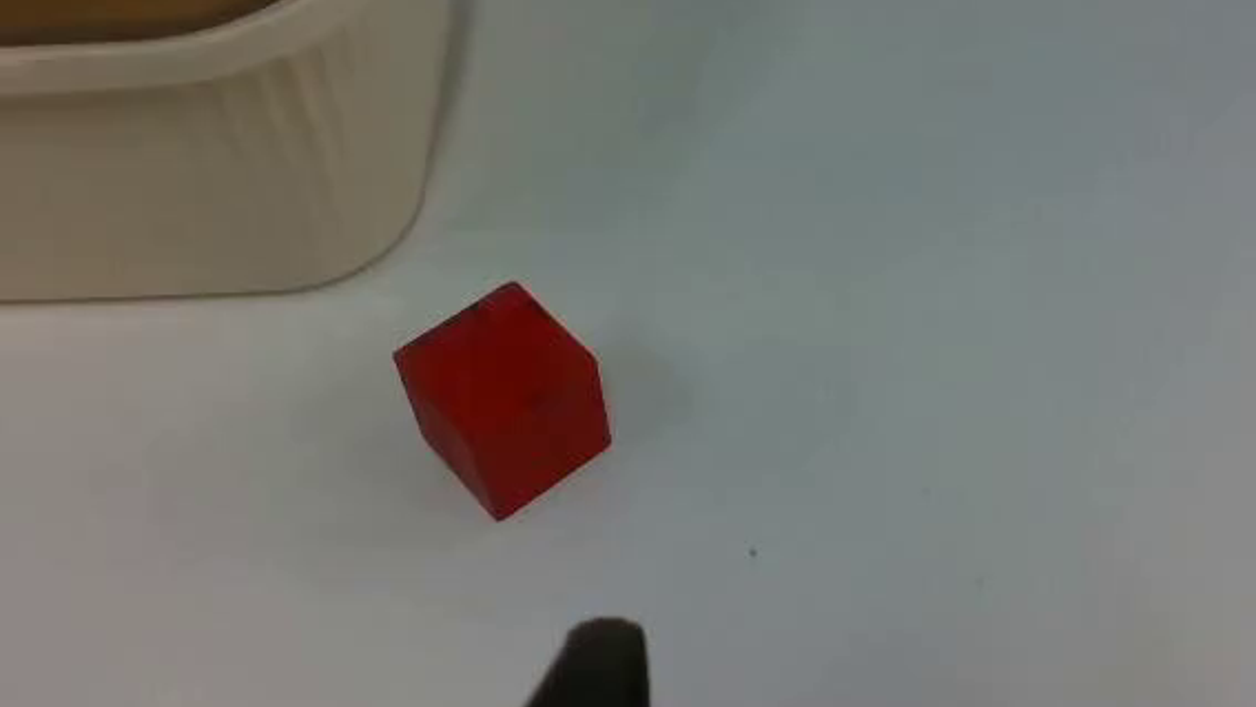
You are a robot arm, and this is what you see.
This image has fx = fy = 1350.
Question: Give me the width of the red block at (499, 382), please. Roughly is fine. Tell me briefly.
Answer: Side to side, the width of the red block at (499, 382) is about 6 centimetres.

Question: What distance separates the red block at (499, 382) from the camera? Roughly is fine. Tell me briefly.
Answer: The range from the camera to the red block at (499, 382) is 42 centimetres.

